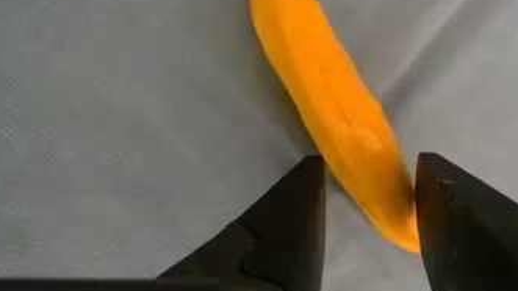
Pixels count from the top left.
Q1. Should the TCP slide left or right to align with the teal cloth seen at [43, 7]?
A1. Left, that's it.

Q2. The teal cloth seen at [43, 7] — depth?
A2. Its depth is about 9.6 cm.

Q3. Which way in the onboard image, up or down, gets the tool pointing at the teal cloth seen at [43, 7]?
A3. Looks like up.

